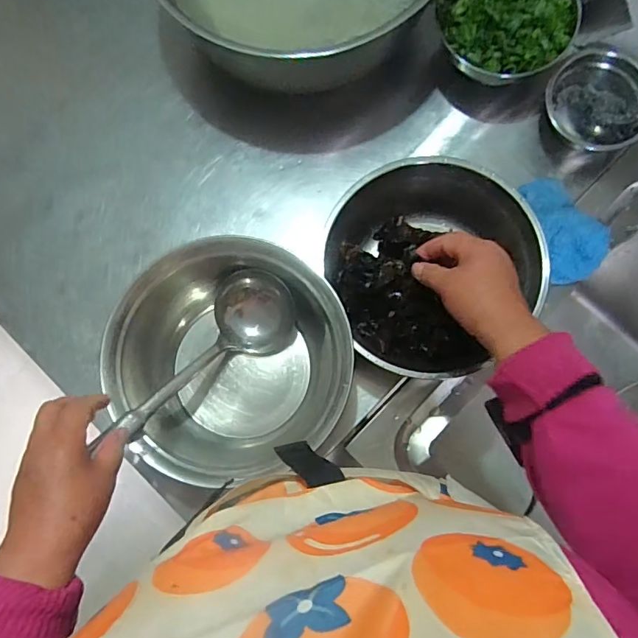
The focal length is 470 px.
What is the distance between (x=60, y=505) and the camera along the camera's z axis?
355 mm

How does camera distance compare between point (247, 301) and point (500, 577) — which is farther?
point (247, 301)

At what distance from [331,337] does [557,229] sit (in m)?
0.308

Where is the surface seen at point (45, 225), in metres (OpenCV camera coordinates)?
(-0.373, -0.123, 0.664)

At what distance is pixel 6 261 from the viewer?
0.650 metres

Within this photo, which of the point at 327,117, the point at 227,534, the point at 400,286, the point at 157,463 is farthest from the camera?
the point at 327,117

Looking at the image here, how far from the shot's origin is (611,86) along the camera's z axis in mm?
592

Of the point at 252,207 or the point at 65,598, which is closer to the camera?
the point at 65,598

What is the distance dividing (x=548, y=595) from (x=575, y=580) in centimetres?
1.8

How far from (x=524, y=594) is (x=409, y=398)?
1.297 ft

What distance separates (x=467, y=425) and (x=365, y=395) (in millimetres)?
141

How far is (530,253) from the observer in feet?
1.778

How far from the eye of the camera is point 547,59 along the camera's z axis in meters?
0.597

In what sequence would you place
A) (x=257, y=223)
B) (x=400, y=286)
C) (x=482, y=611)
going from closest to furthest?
(x=482, y=611) < (x=400, y=286) < (x=257, y=223)

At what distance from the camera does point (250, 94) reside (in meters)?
0.713

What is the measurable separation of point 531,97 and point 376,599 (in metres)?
0.705

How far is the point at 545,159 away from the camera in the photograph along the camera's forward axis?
2.171 feet

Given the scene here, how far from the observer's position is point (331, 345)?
0.528 metres

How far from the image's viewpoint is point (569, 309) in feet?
2.479

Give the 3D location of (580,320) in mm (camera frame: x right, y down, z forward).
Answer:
(428, 7, 776)

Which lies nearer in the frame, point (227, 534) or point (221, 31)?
point (227, 534)

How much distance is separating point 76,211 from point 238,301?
279 millimetres

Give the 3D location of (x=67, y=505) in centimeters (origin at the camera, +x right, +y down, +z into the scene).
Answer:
(-20.0, 14.8, 35.8)
